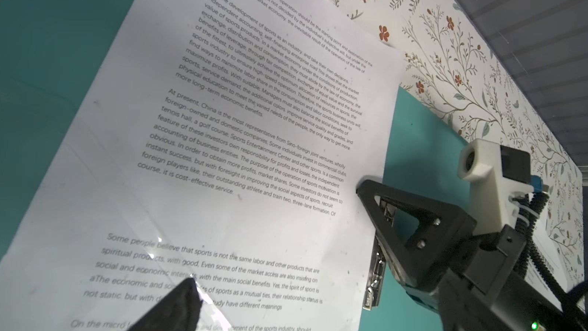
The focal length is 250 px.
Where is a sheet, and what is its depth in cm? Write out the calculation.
Pixel: (225, 140)
Endpoints: (68, 130), (365, 283)
Span in the image = √((365 − 68)² + (283 − 130)²) = 334 px
Real span ≈ 22.5 cm
Depth = focal length × real span / span in the image = 250 × 22.5 / 334 = 16.8 cm
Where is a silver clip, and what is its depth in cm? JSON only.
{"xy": [377, 264], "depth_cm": 22.8}
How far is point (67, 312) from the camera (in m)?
0.120
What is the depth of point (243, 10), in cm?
18.4
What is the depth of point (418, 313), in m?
0.253
